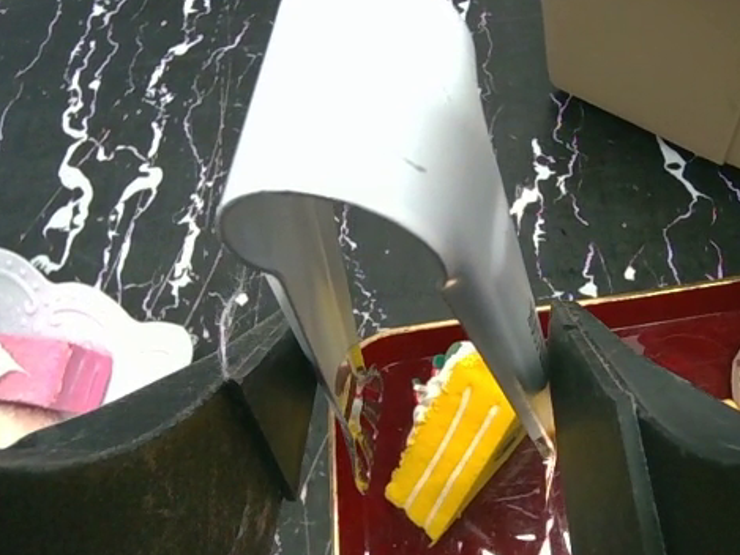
1. Measuring x from the photo's centre, increasing to the left, is the pink pastry located at 18,368's horizontal error negative or positive?
Positive.
2. Which way in the image would the yellow cake slice located at 452,442 need to slide to cover the pink pastry located at 18,368, right or left?
Left.
3. To centre the red tray located at 527,527, which direction would be counterproductive to pan, left or right?
Left.
